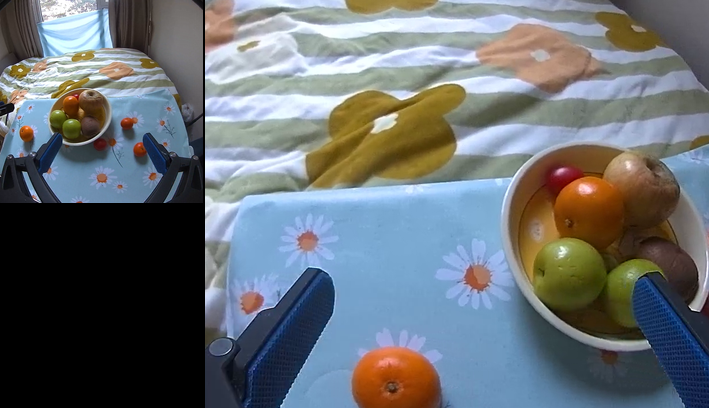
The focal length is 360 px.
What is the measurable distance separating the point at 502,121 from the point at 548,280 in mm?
439

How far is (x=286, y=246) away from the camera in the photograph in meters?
0.277

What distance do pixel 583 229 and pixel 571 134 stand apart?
0.426 m

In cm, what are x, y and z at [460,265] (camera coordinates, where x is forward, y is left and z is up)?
(28.4, -0.2, -5.0)

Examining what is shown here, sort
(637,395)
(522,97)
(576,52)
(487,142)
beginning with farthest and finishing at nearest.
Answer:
(576,52) > (522,97) > (487,142) > (637,395)

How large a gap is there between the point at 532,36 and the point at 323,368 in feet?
2.690

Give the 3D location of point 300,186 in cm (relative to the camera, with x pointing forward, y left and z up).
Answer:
(53.9, 25.4, 2.5)

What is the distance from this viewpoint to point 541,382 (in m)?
0.235

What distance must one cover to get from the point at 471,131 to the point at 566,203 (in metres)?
0.362

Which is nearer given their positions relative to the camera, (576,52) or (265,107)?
(265,107)

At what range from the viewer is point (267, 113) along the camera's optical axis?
1.981 feet

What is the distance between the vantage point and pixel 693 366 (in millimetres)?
68

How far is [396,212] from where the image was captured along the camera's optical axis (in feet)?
1.005

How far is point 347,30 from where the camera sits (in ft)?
2.457

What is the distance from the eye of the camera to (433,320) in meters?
0.258

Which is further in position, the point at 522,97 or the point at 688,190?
the point at 522,97

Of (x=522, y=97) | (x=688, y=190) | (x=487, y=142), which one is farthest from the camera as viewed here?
(x=522, y=97)

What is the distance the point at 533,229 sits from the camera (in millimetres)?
297

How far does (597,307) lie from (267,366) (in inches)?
9.19

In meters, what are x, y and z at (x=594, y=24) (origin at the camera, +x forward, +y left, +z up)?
(0.885, -0.398, 0.523)

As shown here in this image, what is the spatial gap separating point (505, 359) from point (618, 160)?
0.189 m

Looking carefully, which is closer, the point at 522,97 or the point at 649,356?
the point at 649,356

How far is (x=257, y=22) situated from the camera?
0.741 meters
